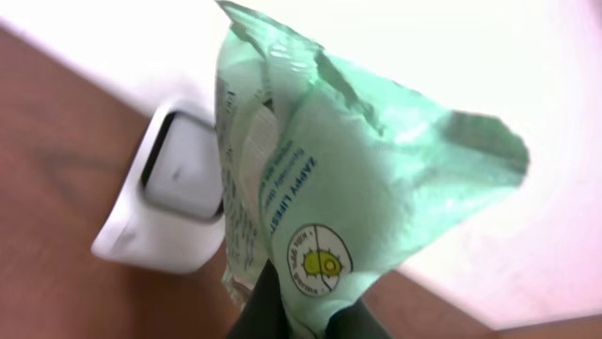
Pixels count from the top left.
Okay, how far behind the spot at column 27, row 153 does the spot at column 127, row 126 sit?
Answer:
2.7 inches
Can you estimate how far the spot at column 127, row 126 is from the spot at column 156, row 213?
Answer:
5.1 inches
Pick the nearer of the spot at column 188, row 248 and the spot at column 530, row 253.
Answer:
the spot at column 188, row 248
